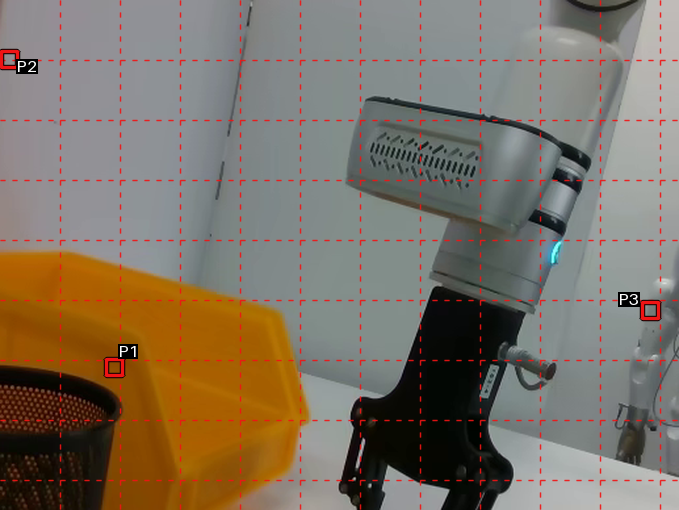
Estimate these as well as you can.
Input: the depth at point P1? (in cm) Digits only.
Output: 39.6
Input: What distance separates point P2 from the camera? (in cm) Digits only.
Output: 52.4
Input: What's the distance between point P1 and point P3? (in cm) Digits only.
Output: 208.9
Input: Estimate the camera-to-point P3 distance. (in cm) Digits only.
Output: 224.1
